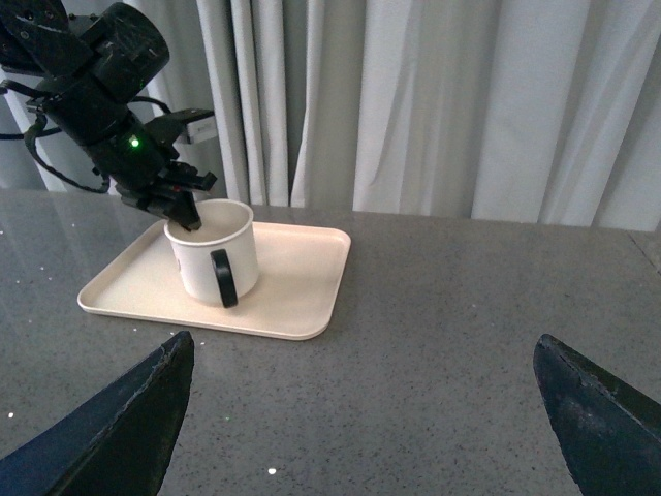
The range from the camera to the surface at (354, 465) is 319 mm.
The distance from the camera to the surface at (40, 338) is 445 mm.
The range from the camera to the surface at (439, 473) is 312 mm.
